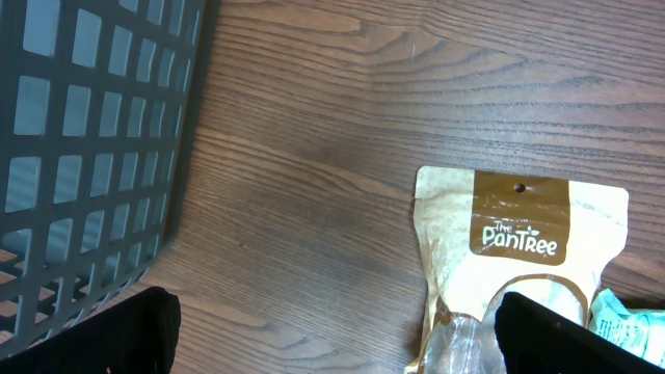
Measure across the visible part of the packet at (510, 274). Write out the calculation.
Physical size ≈ 13.1 cm
Endpoints: (424, 270), (599, 280)
Size in pixels = √((599 - 424)² + (280 - 270)²) = 175 px
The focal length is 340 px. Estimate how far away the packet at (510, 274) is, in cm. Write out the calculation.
Depth = focal length · physical size / size in pixels = 340 · 13.1 / 175 = 25.5 cm
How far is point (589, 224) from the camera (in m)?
0.25
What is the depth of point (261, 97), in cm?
30.0
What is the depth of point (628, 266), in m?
0.26
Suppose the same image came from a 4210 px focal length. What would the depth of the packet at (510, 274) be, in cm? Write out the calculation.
Depth = focal length · physical size / size in pixels = 4210 · 13.1 / 175 = 315.1 cm
